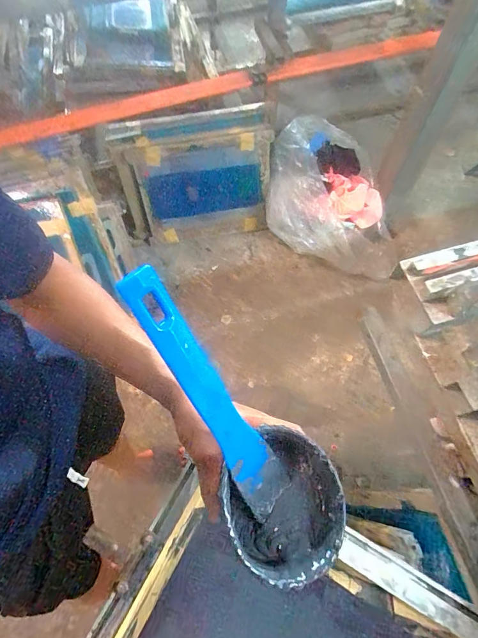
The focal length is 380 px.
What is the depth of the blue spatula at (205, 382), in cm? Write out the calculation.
Edges: (133, 270), (276, 502)
Actual size ≈ 21.8 cm
Apparent size = √((276 - 133)² + (502 - 270)²) = 273 px
Distance from the camera = focal length · actual size / apparent size = 380 · 21.8 / 273 = 30.3 cm
